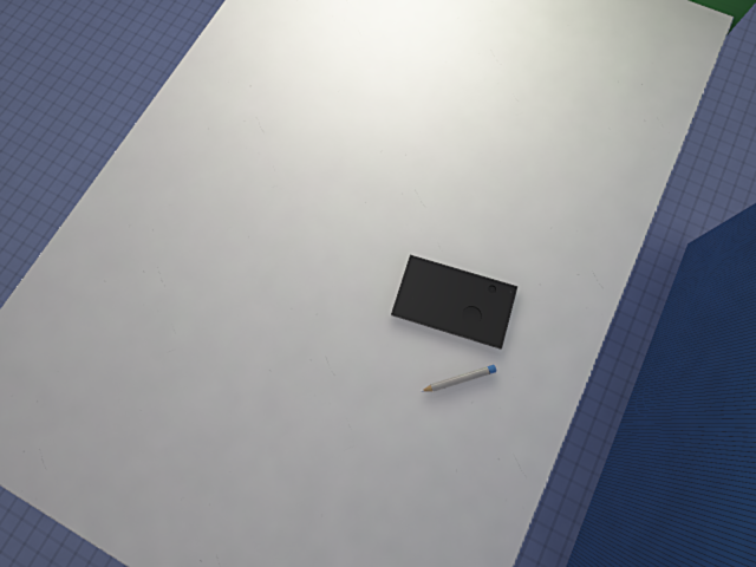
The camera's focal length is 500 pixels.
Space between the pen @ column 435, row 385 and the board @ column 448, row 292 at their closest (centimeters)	2
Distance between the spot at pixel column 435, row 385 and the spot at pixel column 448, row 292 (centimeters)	12
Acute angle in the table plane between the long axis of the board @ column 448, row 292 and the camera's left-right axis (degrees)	18
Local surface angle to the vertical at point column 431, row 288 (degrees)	90
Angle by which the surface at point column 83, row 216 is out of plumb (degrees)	90
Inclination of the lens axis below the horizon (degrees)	74
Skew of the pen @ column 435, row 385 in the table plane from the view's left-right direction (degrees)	17
